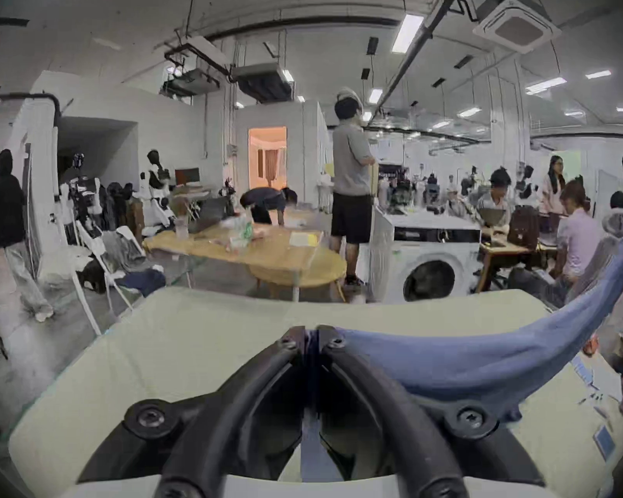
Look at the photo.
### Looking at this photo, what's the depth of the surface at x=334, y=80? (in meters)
6.116 meters from the camera.

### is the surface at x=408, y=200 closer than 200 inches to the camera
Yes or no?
Yes

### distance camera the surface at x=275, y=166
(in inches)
Roughly 226.4 inches.

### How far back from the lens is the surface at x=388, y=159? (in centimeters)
Around 704.4 centimeters.

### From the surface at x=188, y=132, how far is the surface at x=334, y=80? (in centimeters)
519.2 centimeters or so.

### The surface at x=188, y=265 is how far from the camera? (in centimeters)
Estimated at 136.6 centimeters.

